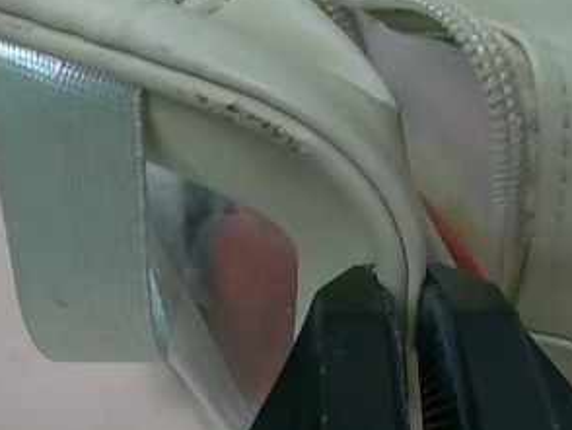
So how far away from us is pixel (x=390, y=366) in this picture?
about 7.2cm
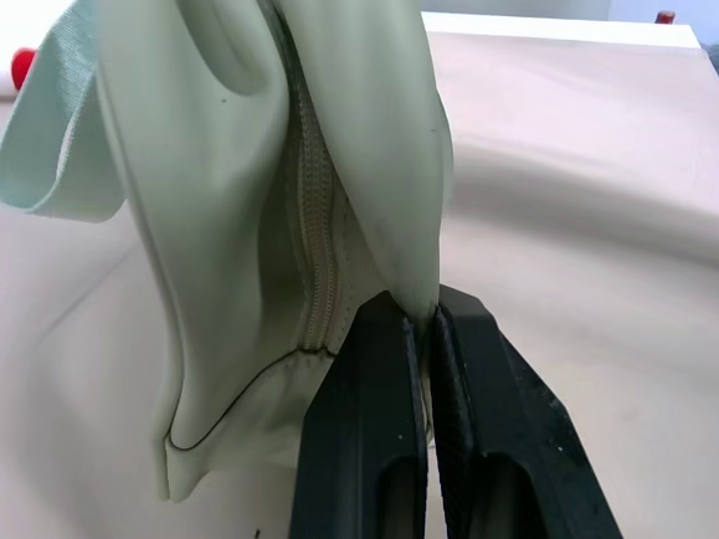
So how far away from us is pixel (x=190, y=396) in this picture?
about 8.6cm
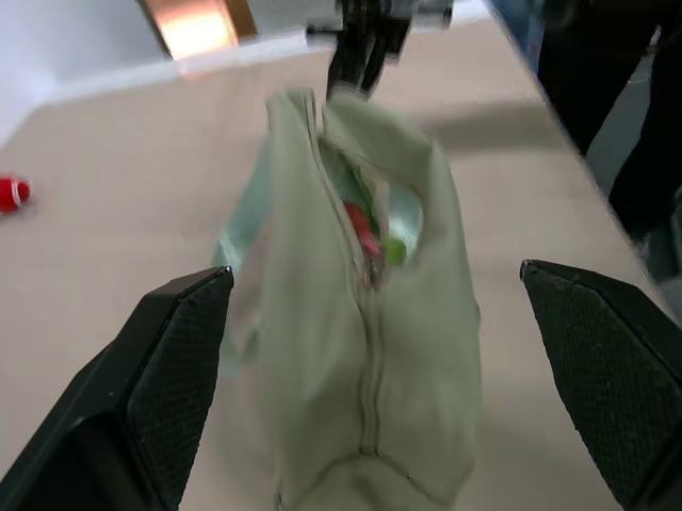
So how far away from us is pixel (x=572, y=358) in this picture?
about 8.2cm
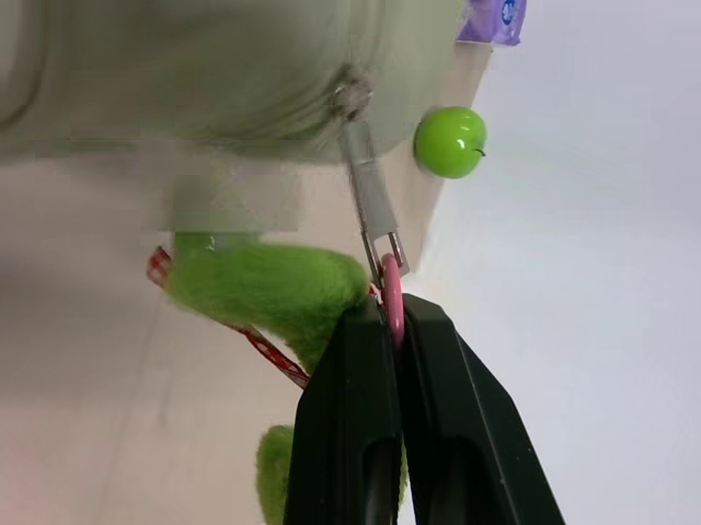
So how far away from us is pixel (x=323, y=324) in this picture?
about 8.7cm
